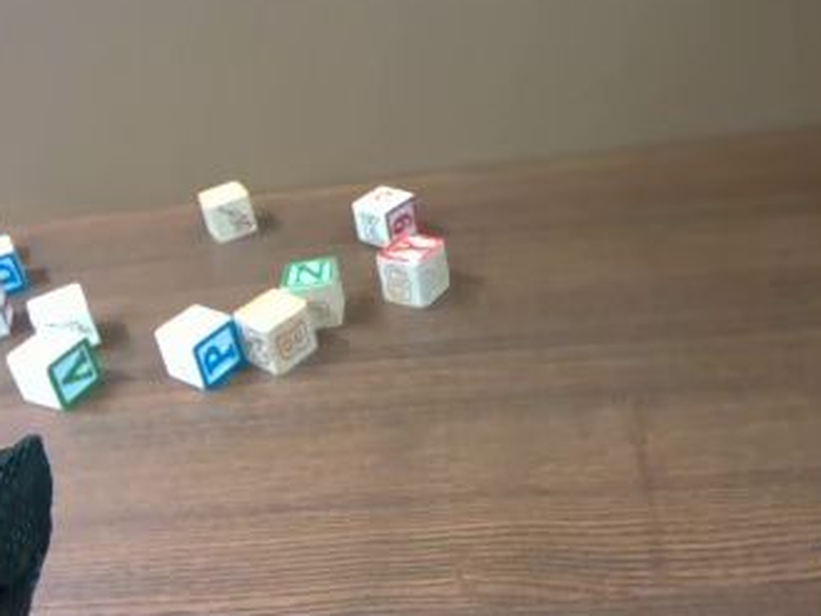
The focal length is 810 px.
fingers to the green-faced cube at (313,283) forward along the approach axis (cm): 32
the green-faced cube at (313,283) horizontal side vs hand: left
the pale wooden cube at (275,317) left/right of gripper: left
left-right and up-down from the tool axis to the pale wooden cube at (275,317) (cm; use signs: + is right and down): [-9, 17]
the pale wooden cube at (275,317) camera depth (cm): 43
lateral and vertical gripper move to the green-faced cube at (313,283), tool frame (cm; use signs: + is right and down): [-7, 16]
